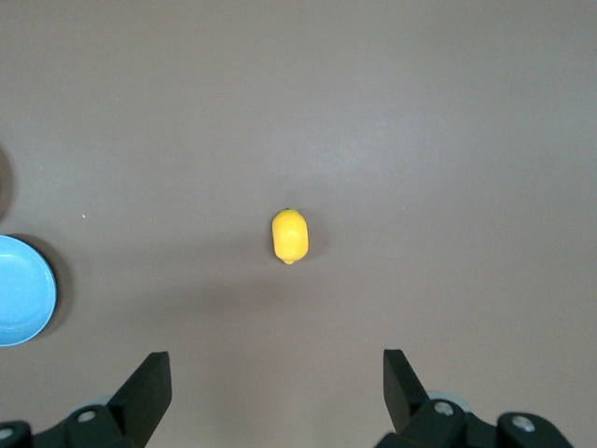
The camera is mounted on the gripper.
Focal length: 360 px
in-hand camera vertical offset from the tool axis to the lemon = Up by 1.0 cm
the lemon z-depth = 57.5 cm
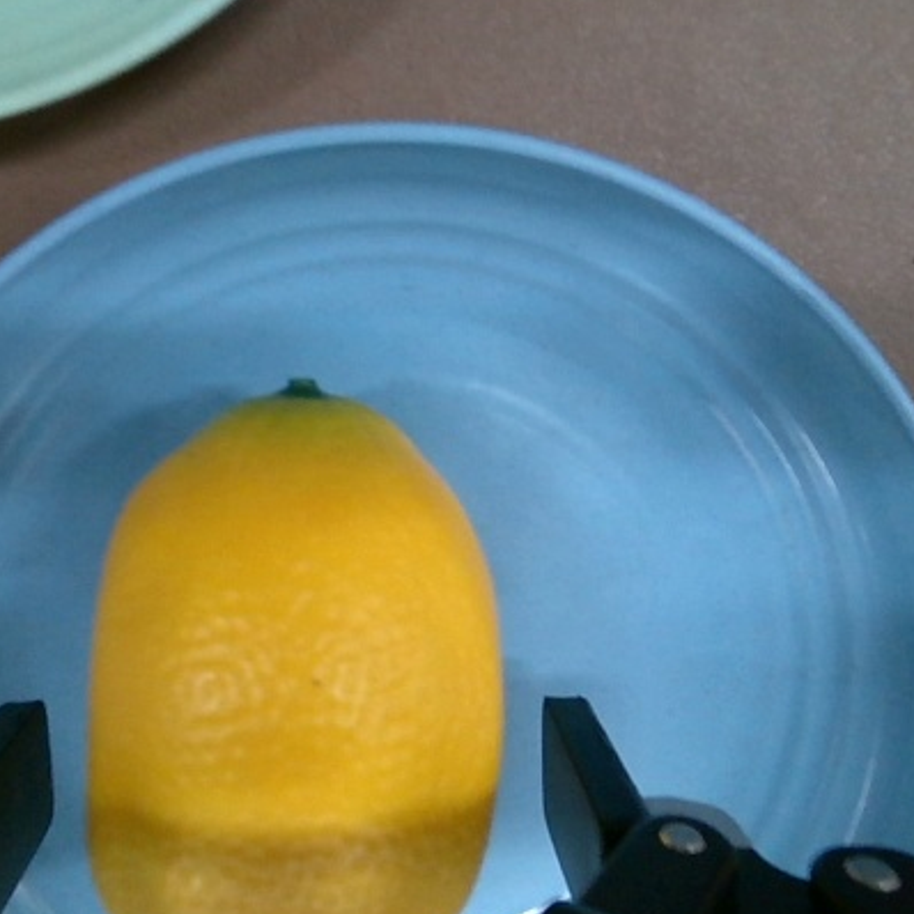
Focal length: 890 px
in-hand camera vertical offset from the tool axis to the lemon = Up by 2.9 cm
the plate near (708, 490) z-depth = 15.3 cm
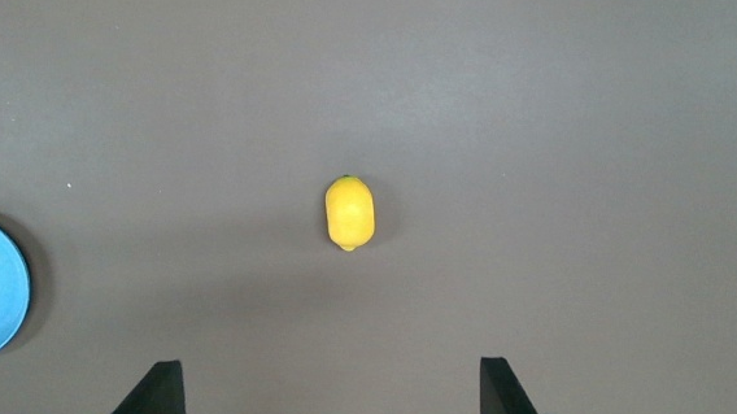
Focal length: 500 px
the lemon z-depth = 59.0 cm
